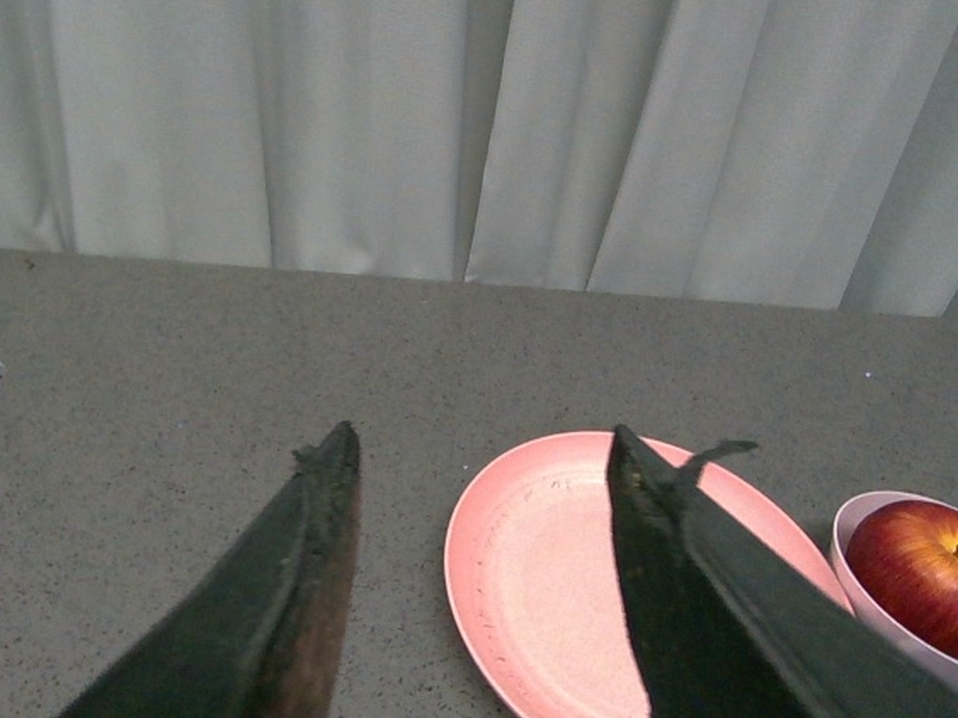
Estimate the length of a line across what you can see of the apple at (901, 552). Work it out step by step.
Actual size: about 6.7 cm
Endpoints: (901, 501), (901, 623)
Apparent size = 623 - 501 = 122 px
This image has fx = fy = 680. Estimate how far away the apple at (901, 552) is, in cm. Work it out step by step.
Depth = focal length * actual size / apparent size = 680 * 6.7 / 122 = 37.3 cm
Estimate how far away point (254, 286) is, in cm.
66.7
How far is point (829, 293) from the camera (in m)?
0.707
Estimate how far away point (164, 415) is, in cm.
51.2
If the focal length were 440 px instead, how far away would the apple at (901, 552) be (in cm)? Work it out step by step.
Depth = focal length * actual size / apparent size = 440 * 6.7 / 122 = 24.2 cm
